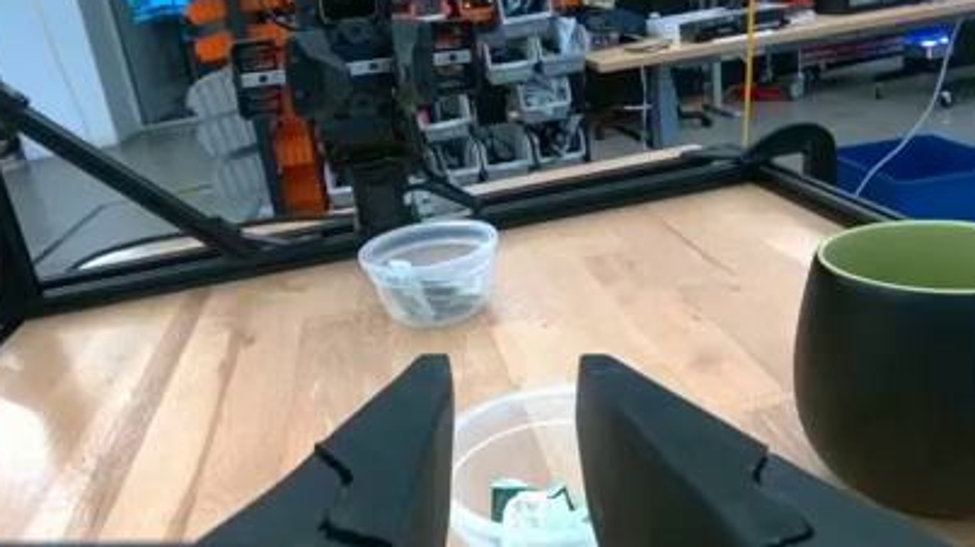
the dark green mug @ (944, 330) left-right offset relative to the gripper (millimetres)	right 172
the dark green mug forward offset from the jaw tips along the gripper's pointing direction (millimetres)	158
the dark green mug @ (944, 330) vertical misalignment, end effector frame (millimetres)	down 70
